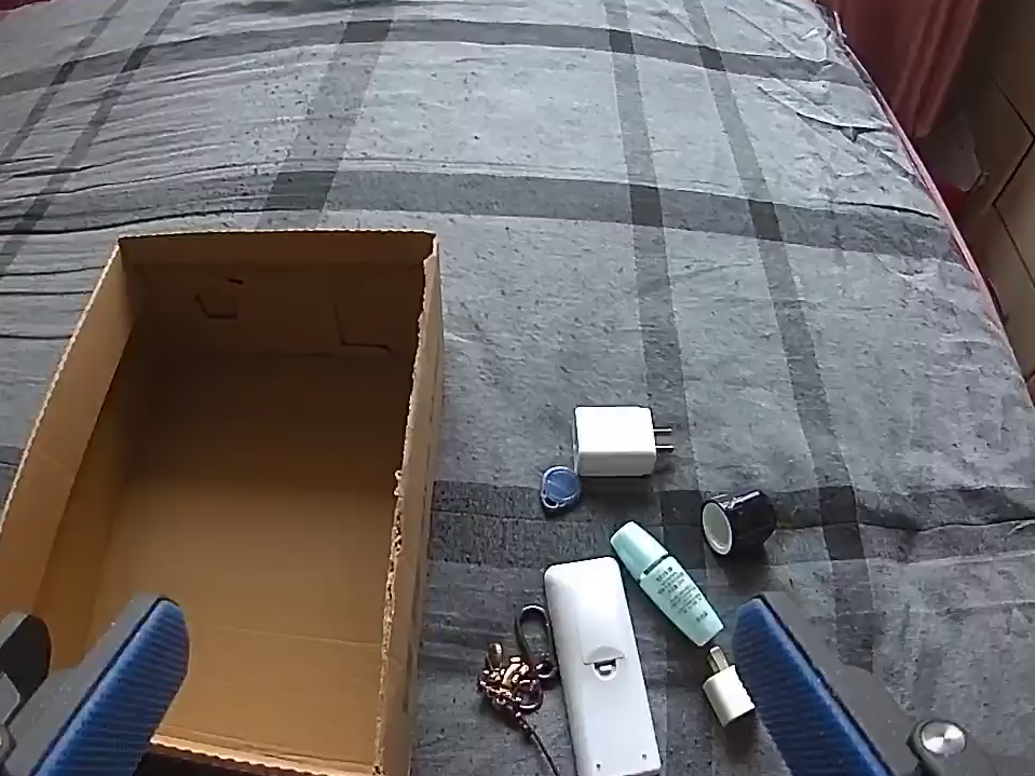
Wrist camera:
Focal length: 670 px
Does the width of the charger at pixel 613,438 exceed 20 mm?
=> yes
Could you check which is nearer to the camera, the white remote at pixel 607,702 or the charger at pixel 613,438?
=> white remote
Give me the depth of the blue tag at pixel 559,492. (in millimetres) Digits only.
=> 418
